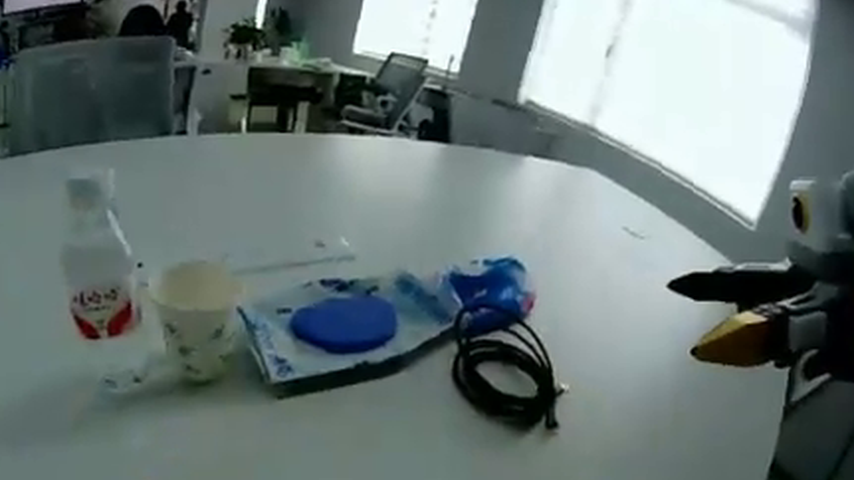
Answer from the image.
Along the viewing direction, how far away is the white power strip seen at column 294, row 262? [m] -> 0.483 m.
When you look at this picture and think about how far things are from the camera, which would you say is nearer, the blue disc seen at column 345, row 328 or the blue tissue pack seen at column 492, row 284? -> The blue disc.
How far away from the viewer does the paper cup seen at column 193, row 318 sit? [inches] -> 11.8 in.
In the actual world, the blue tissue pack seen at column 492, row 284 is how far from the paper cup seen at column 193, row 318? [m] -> 0.323 m.
